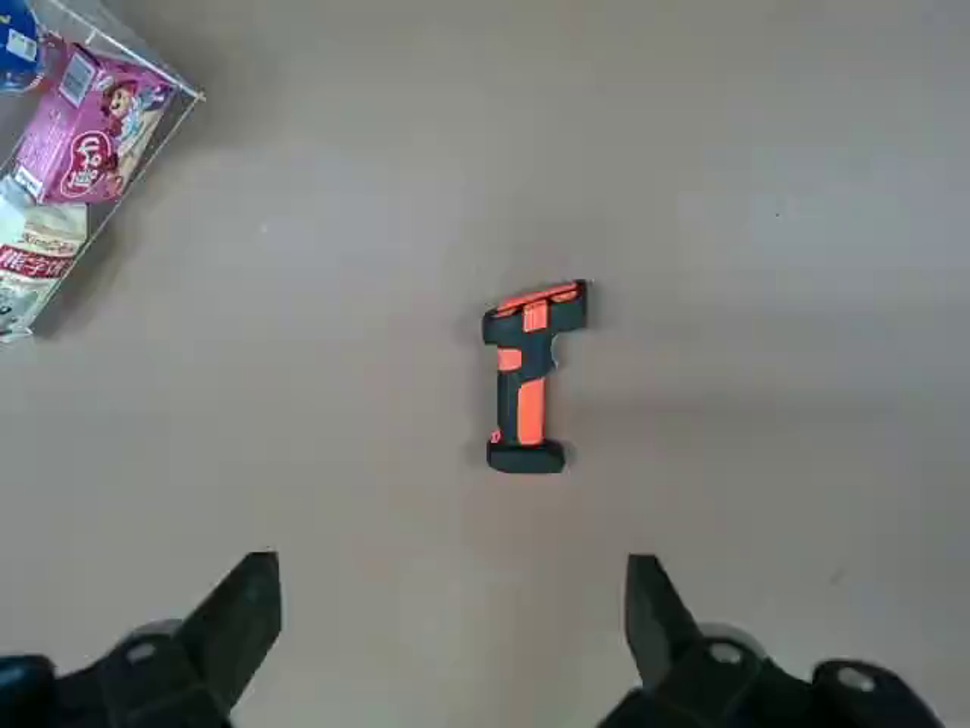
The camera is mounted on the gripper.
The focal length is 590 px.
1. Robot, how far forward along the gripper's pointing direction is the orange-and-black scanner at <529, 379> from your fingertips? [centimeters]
41.5 centimeters.
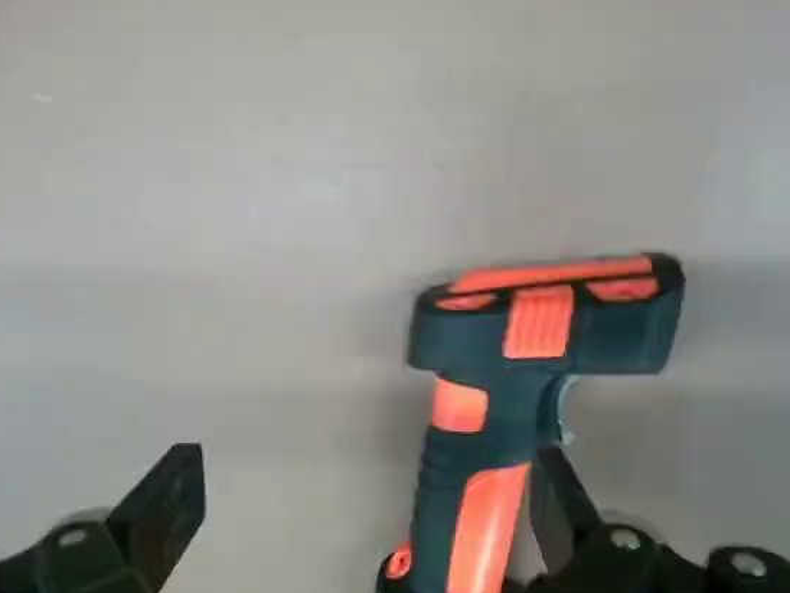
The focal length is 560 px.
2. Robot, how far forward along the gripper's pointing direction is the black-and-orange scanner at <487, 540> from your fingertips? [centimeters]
6.9 centimeters.
